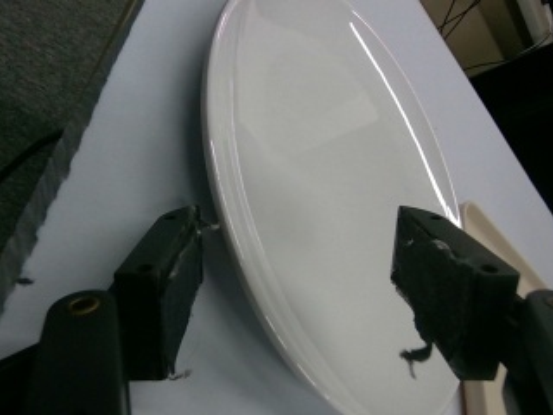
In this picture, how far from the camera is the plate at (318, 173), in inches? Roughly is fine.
7 inches
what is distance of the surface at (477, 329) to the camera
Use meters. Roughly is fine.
0.07 meters
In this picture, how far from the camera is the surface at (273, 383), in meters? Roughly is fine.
0.12 meters
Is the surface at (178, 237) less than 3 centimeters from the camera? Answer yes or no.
No
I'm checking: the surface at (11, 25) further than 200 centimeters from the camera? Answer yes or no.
No
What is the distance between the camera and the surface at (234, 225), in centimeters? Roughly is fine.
10 centimeters
